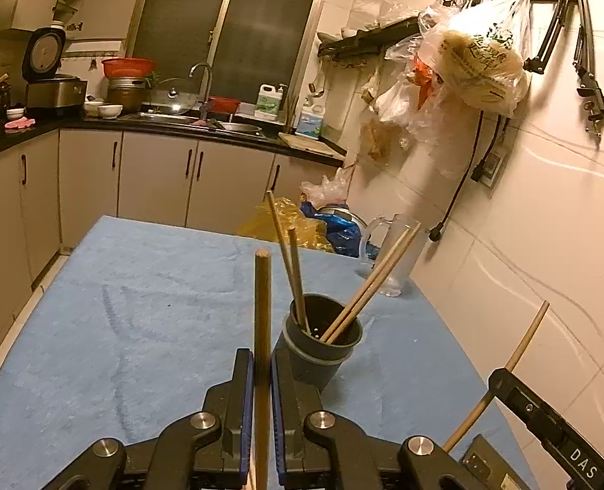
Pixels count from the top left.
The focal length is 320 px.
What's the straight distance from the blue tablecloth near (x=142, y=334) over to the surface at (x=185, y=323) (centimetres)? 6.1
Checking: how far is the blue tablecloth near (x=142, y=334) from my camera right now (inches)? 13.2
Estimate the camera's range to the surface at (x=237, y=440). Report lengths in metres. 0.066
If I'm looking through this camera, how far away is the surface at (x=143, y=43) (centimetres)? 151.8
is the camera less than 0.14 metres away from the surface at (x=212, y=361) No.
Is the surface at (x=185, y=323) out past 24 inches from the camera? No.
